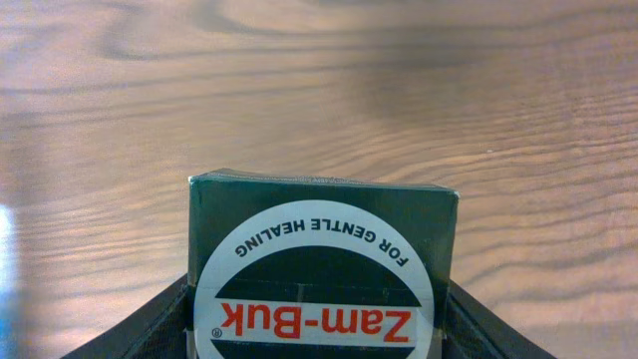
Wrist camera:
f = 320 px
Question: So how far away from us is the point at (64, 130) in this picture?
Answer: about 11.2 in

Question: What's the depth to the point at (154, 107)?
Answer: about 10.8 in

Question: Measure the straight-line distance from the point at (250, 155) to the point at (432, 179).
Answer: about 5.5 in

